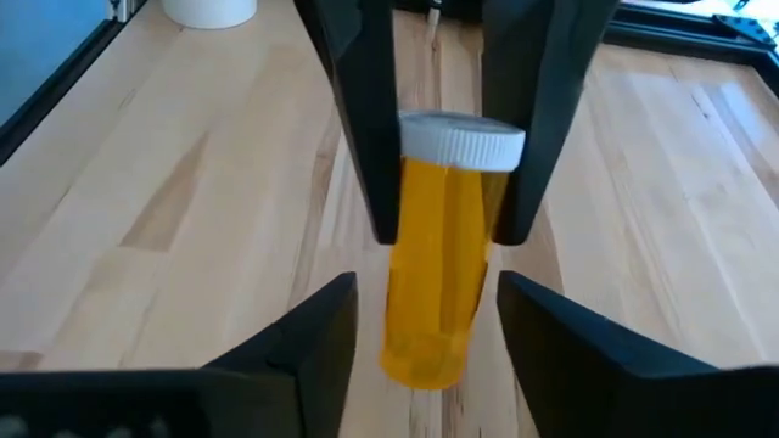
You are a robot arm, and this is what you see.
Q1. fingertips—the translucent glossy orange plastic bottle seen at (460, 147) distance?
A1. 4.3 centimeters

